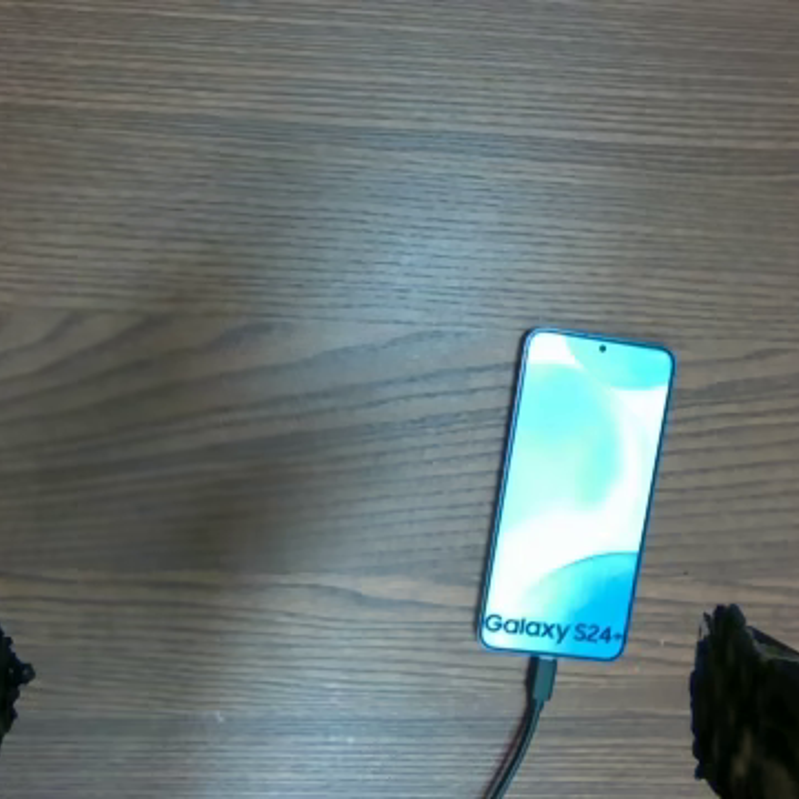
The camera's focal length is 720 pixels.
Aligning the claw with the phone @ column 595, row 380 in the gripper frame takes 110 mm to the right and 70 mm down.
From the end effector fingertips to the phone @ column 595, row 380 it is 275 mm.
